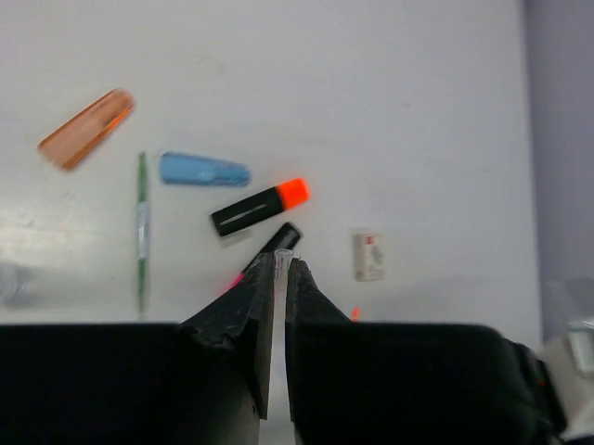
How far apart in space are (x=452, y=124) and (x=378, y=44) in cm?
16.0

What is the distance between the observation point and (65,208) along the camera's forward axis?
0.291 metres

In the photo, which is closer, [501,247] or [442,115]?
[442,115]

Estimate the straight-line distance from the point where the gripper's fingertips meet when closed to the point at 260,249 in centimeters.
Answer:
22.0

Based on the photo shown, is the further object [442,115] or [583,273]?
[583,273]

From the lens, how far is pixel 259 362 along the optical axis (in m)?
0.075

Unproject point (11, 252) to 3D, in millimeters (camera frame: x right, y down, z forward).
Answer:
(-215, 20, 272)

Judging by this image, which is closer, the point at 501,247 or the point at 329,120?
the point at 329,120

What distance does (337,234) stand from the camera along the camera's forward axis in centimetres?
41.4

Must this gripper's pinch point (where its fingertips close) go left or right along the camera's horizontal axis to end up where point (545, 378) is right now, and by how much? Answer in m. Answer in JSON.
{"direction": "right", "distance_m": 0.155}

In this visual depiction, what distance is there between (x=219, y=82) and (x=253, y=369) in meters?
0.350

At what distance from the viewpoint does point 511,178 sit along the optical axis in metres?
0.587

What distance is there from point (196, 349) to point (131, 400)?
0.035 ft

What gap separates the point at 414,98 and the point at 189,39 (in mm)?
302

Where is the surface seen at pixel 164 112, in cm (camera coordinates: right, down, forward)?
(-12.2, -10.5, 33.5)

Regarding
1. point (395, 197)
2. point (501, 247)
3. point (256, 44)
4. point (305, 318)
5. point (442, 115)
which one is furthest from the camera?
point (501, 247)

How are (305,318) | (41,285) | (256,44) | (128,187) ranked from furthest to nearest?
(256,44)
(128,187)
(41,285)
(305,318)

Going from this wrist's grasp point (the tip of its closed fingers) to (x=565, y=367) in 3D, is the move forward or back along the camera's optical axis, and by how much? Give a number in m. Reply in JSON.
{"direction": "forward", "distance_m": 0.054}

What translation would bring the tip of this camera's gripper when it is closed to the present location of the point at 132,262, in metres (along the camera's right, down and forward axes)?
(-0.135, 0.015, 0.161)

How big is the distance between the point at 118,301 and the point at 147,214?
0.077 meters

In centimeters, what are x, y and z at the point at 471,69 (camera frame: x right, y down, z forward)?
(27.2, -24.4, 56.5)

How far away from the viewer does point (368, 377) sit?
3.1 centimetres

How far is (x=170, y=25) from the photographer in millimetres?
346

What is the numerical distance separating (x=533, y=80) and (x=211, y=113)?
622 mm

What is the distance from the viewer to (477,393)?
0.030m

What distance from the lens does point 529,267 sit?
58.8 centimetres

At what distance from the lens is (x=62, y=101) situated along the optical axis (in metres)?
0.297
